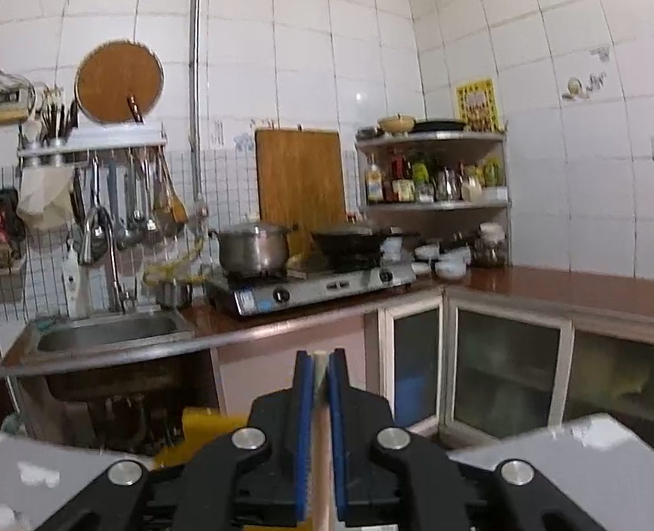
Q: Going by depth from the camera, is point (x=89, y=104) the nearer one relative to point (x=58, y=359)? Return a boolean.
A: false
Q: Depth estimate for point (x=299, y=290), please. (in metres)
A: 1.27
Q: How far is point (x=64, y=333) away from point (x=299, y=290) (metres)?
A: 0.80
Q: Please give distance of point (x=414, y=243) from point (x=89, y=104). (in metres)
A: 1.68
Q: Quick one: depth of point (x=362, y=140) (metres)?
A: 1.92
